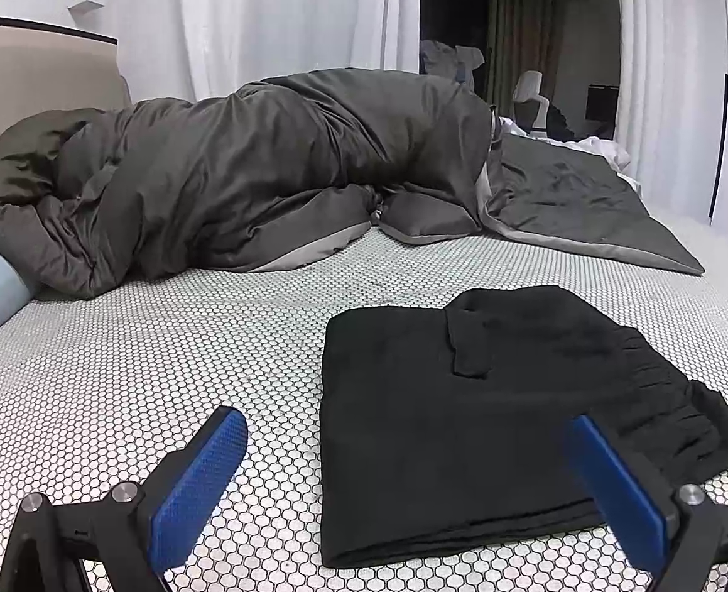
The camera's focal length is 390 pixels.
Distance of the surface at (x=329, y=162) from the lens in mm? Number only.
744
What is the depth value of the surface at (x=461, y=565) in mm? Number only.
166
Measure how far the surface at (x=401, y=88) and the surface at (x=340, y=177) are from each other. Use mm. Number only.
258
Kindly provide the distance between the surface at (x=461, y=565) and the surface at (x=382, y=34). Use mm. Number only.
2211
Distance of the surface at (x=153, y=228) from the lens in mm? Number only.
540
